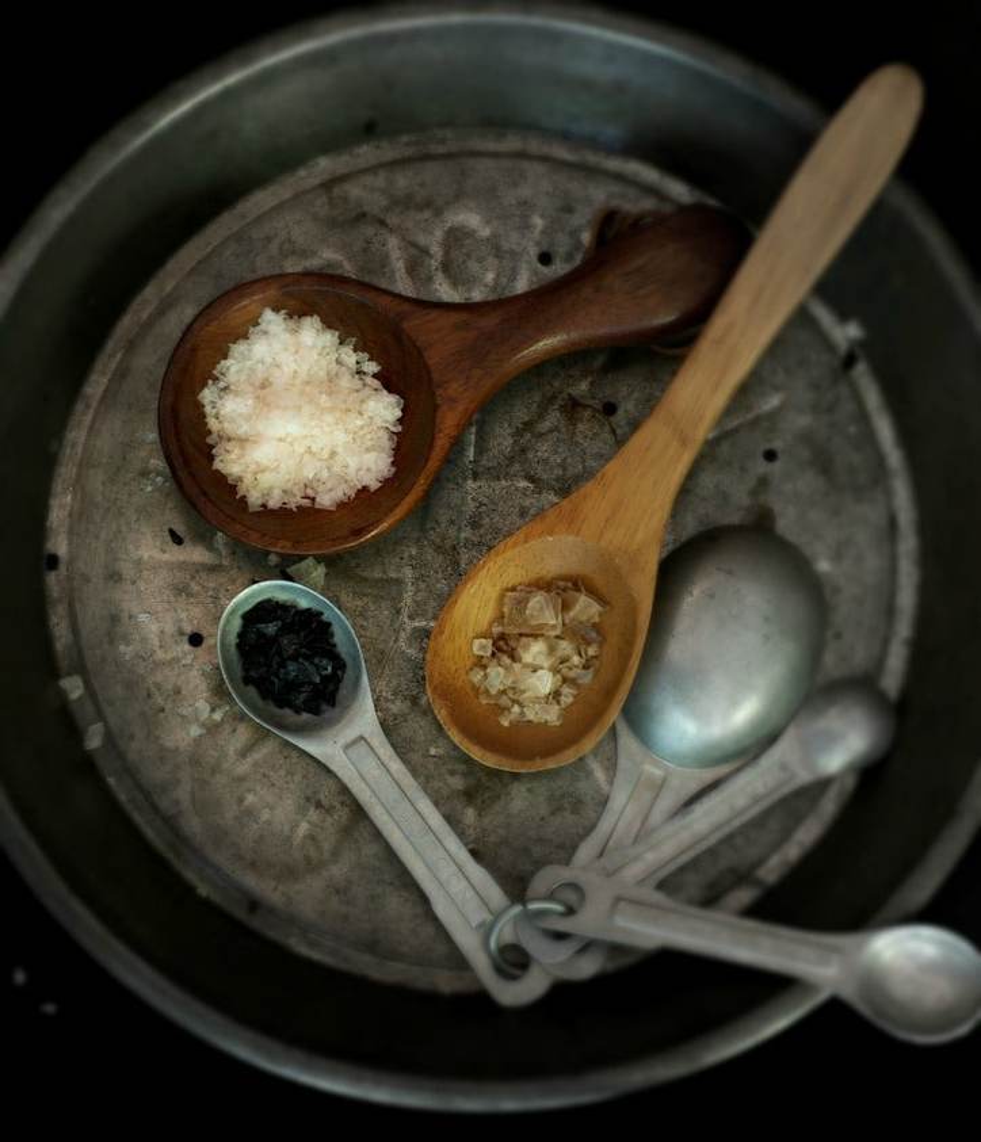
[request] Find the true width of the round metal tray located at (407, 573). I need it in centimeters. No need to be exact.
[reply] Around 18 cm
[request] What is the Euclidean distance between the small measuring spoon located at (381, 789) and the round metal tray located at (407, 573)? I need it in centimeters. No need to be exact.
[reply] Around 5 cm
[request] Please estimate the real-world length of the metal measuring spoon located at (705, 686), taking its longest visible dimension. I need it in centimeters. No need to be exact.
[reply] Around 10 cm
[request] how far away is the round metal tray located at (407, 573) from the camera in this shot
I need it in centimeters. No need to be exact.
[reply] Around 37 cm
[request] Guess how far the dark brown wooden spoon located at (443, 361) is from the lens. I need it in centimeters. No need to be exact.
[reply] Around 36 cm
[request] What's the biggest dimension of the small wooden spoon located at (664, 445)? I need it in centimeters. No need to be exact.
[reply] Around 16 cm
